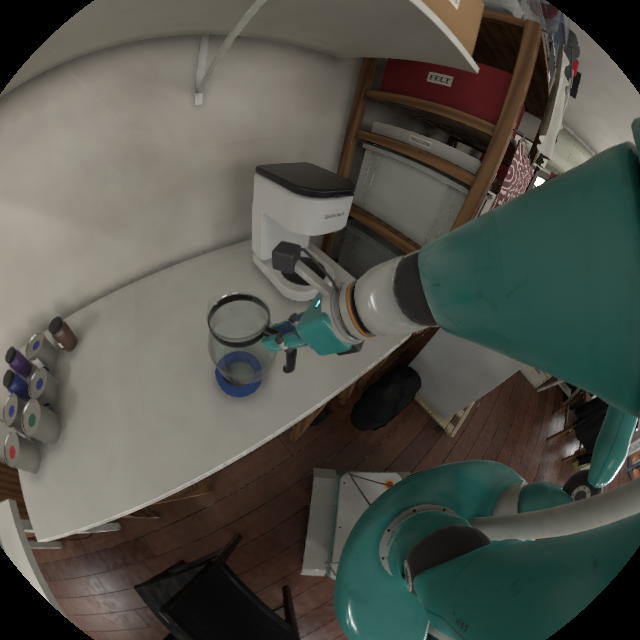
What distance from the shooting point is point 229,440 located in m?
0.39

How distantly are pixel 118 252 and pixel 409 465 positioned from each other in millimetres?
1625

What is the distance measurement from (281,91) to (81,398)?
99.7 cm

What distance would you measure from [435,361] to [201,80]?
57.52 inches

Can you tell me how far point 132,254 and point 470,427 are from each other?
6.600 ft

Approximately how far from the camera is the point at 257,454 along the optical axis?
3.396 ft

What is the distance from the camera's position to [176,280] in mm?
626

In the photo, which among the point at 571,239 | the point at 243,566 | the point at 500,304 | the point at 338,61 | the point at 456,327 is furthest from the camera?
the point at 243,566

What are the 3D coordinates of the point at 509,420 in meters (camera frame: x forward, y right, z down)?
(1.335, 1.512, 0.802)

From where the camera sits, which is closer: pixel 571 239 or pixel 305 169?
pixel 571 239

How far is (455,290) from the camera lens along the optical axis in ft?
0.30

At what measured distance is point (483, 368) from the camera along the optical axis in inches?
35.23

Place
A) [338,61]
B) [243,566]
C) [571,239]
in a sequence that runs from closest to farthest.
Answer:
1. [571,239]
2. [338,61]
3. [243,566]

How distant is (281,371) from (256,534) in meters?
0.96

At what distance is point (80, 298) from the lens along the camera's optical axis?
18.74 inches

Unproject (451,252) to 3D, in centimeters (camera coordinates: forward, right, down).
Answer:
(9.4, 6.1, -3.1)

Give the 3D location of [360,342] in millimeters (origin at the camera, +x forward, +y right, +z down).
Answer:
(259, 45, 25)

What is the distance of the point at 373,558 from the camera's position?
244 mm

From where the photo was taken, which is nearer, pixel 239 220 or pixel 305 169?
pixel 305 169

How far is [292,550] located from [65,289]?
1388 mm

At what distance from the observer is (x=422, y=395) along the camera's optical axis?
1284 millimetres

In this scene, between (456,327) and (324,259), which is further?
(324,259)

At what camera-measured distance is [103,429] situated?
0.32 meters
